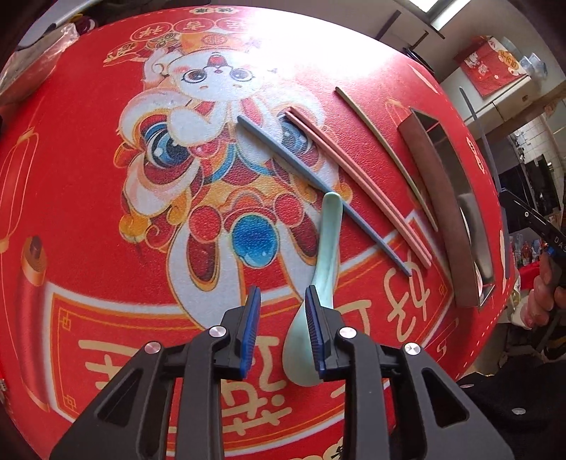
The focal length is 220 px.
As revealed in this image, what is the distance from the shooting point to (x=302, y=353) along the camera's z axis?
5.18 inches

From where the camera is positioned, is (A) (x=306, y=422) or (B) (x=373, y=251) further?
(B) (x=373, y=251)

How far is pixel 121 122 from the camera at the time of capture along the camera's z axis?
0.464 feet

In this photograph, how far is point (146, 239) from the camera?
13.1 centimetres

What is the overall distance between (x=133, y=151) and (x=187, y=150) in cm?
5.0

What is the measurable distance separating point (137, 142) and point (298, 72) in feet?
0.690

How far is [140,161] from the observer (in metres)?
0.141

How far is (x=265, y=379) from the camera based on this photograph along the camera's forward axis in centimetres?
13.2

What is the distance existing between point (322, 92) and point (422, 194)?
0.178 m

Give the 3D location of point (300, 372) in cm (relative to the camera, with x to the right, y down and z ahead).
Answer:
(1.4, 9.6, 13.1)

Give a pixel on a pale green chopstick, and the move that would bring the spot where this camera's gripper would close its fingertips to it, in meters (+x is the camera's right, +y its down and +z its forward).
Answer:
(387, 148), offset (0.128, -0.140, 0.095)

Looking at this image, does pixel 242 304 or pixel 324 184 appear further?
pixel 324 184

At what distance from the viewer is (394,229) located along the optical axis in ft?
0.655

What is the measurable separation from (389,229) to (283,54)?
0.271 m

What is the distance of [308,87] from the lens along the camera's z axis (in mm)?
218

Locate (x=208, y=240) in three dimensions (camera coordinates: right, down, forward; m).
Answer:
(-0.050, 0.004, 0.145)

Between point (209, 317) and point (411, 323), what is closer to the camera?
point (209, 317)

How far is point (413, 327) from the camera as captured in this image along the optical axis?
0.181 meters

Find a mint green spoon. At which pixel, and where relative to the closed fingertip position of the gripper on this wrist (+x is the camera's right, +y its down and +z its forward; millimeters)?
(328, 241), offset (37, -30, 36)
